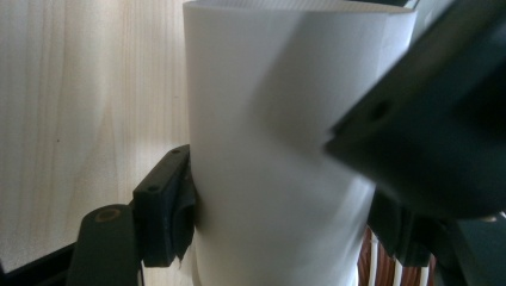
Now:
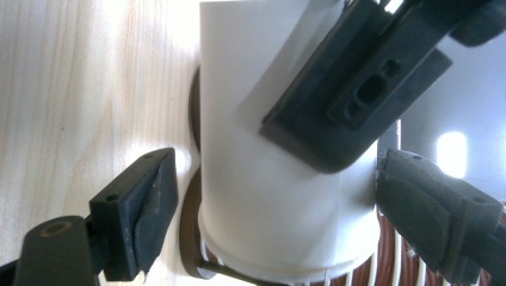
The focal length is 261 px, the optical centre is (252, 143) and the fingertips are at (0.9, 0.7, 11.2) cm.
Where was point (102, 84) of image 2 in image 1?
[98, 88]
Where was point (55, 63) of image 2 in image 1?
[44, 70]
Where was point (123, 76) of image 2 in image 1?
[121, 78]
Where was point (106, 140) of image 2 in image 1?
[108, 148]
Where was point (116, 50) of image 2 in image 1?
[112, 50]
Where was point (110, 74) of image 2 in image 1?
[107, 77]
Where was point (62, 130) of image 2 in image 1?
[57, 142]
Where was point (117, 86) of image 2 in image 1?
[116, 89]
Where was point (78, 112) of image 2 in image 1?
[73, 121]
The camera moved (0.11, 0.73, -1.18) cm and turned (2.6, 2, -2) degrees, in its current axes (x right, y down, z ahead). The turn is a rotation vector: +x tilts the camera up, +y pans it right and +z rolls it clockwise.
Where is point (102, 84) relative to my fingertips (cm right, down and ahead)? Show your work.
In image 1: (98, 88)
Lens distortion: small
Corrected for the turn = (98, 88) rotated by (-2.6, -2, 2) degrees = (89, 94)
Disparity in x = 89 − 102 = -13 px
Pixels from centre = 89 − 252 = -163 px
Depth = (focal length × move right − pixels from centre × move ahead) / disparity = (261 × 0.11 − (-163) × (-1.18)) / (-13) = (28.71 − 192.34) / (-13) = -163.63 / (-13) = 12.6 cm
Right of the camera = (x − centre x) × depth / focal length = (102 − 252) × 12.6 / 261 = -7.2 cm
Down from the camera = (y − centre y) × depth / focal length = (84 − 143) × 12.6 / 261 = -2.8 cm
Offset = (right, down, depth) − fingertips = (-7.2, -2.8, 12.6) − (0.9, 0.7, 11.2) = (-8.1, -3.5, 1.4) cm
Between the fingers? no
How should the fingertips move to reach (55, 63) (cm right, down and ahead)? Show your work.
In image 1: (44, 70)
Lens distortion: small
Corrected for the turn = (44, 70) rotated by (-2.6, -2, 2) degrees = (34, 73)
Disparity in x = 34 − 55 = -21 px
Pixels from centre = 34 − 252 = -218 px
Depth = (focal length × move right − pixels from centre × move ahead) / disparity = (261 × 0.11 − (-218) × (-1.18)) / (-21) = (28.71 − 257.24) / (-21) = -228.53 / (-21) = 10.9 cm
Right of the camera = (x − centre x) × depth / focal length = (55 − 252) × 10.9 / 261 = -8.2 cm
Down from the camera = (y − centre y) × depth / focal length = (63 − 143) × 10.9 / 261 = -3.3 cm
Offset = (right, down, depth) − fingertips = (-8.2, -3.3, 10.9) − (0.9, 0.7, 11.2) = (-9.1, -4.0, -0.3) cm
Between the fingers? no
